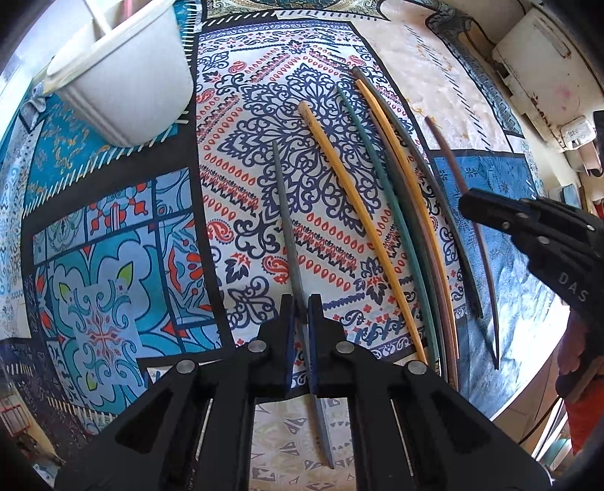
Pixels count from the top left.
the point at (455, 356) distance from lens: 13.4 cm
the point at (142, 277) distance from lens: 11.7 cm
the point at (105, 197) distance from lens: 11.9 cm
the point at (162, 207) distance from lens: 12.5 cm
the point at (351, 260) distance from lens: 13.6 cm
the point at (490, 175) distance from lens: 16.6 cm
